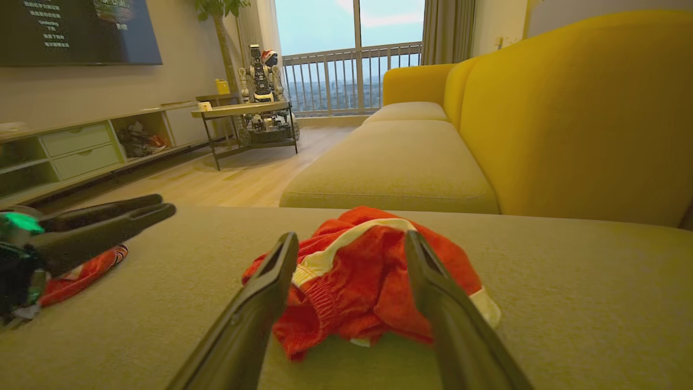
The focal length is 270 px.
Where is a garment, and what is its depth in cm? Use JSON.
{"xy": [350, 301], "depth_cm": 20.5}
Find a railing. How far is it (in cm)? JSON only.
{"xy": [328, 90], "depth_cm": 404.1}
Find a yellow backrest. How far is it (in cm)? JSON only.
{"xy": [576, 125], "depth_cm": 46.1}
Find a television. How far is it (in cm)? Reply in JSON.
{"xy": [63, 33], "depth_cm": 176.6}
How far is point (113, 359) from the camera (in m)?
0.242
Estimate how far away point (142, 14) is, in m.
2.327
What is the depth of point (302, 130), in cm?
379.1
